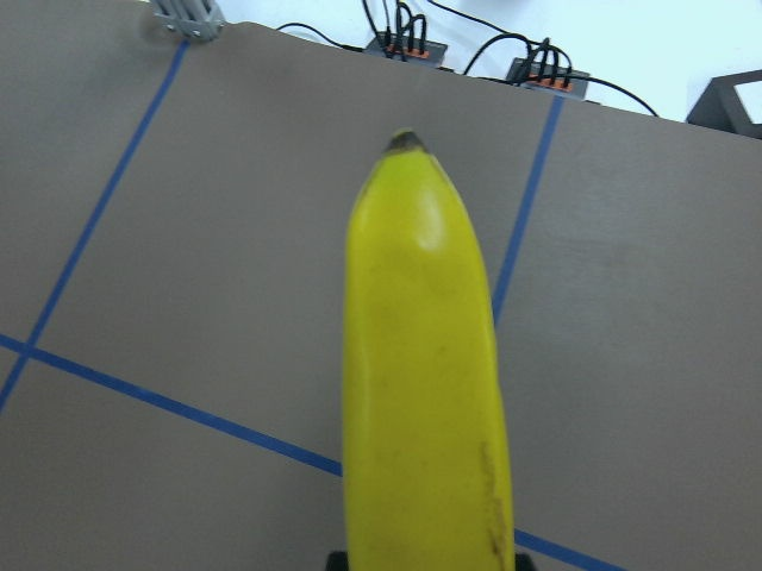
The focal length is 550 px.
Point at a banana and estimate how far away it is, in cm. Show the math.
Pixel: (426, 470)
Endpoints: (344, 354), (494, 349)
Apparent span = sqrt((494 - 344)**2 + (354 - 349)**2) = 150 px
Real span ~ 3.6 cm
Depth = focal length * real span / apparent span = 550 * 3.6 / 150 = 13.2 cm
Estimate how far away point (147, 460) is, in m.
0.461
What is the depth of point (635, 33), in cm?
67.1
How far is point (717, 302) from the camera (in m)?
0.456
